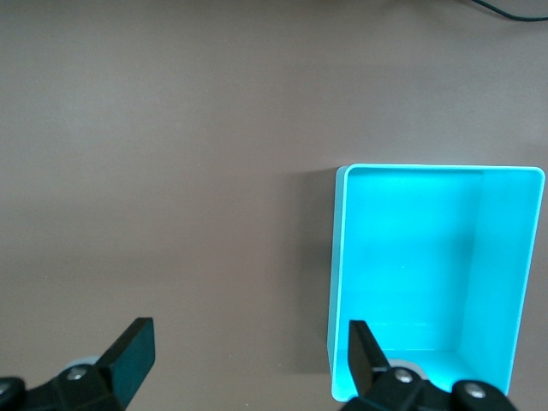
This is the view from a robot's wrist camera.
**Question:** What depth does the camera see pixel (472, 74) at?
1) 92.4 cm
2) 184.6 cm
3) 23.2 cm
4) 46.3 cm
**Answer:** 4

